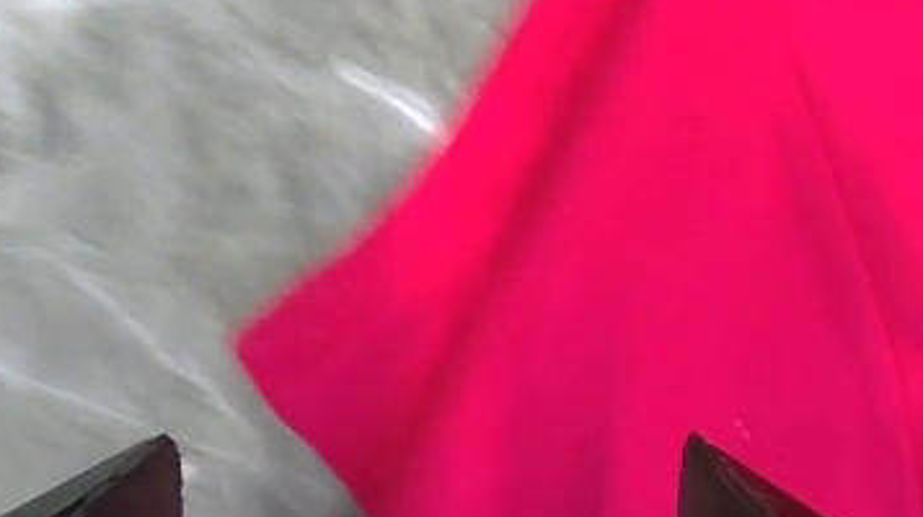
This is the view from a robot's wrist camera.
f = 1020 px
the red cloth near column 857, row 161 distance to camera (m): 0.169
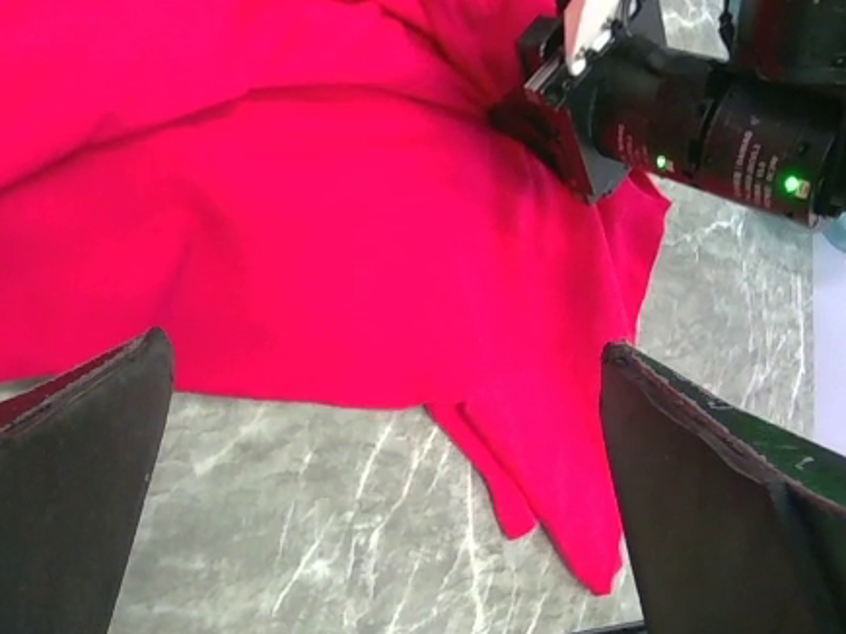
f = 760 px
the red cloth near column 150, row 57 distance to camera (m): 0.304
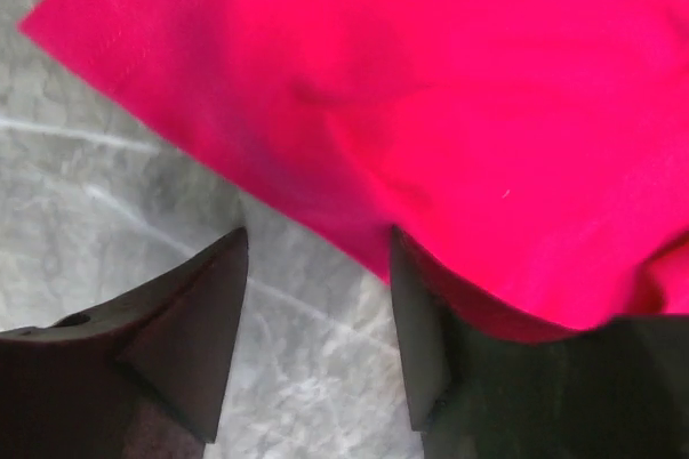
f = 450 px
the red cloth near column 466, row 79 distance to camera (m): 0.130
